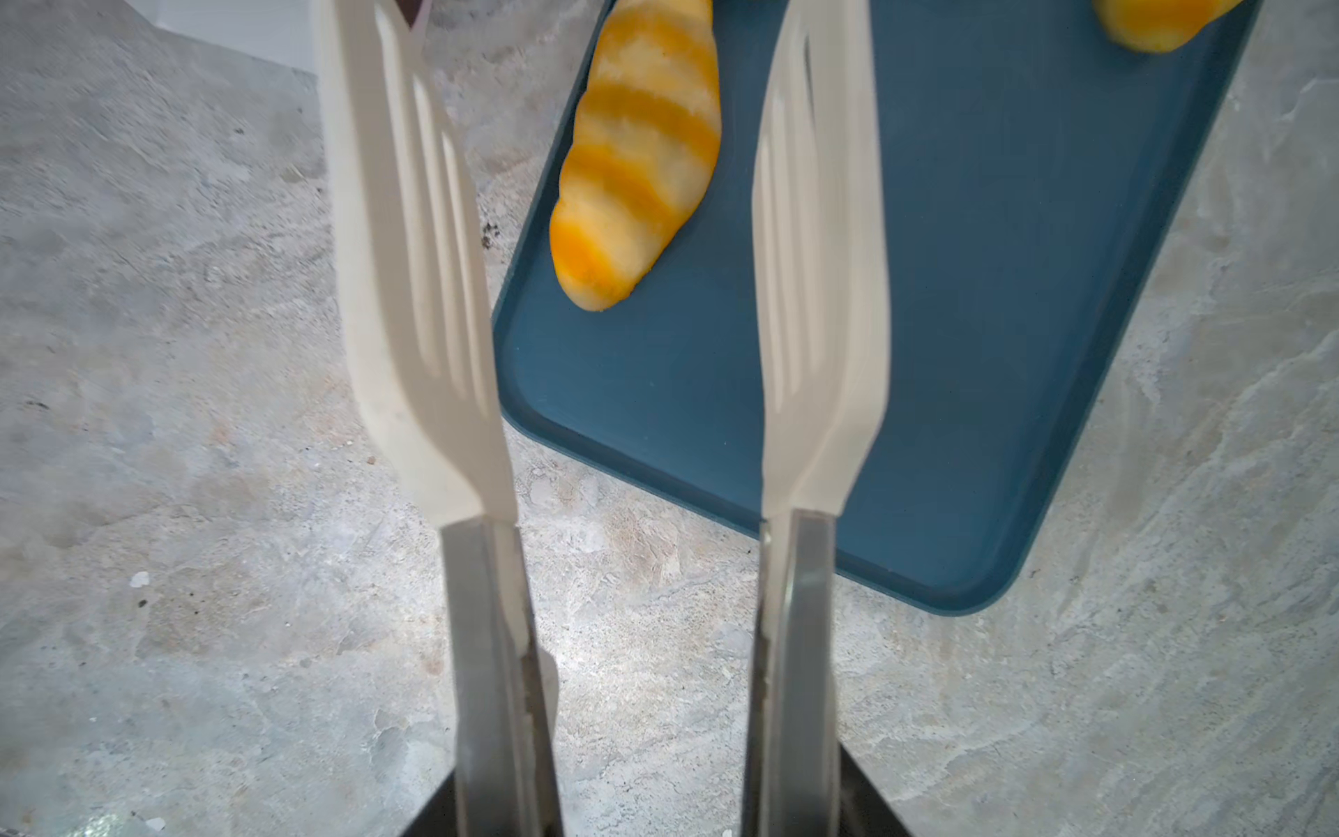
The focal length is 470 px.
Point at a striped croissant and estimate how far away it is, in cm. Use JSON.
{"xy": [639, 164], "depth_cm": 18.2}
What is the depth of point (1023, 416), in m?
0.228
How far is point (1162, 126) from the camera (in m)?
0.222
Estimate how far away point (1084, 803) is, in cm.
24.9
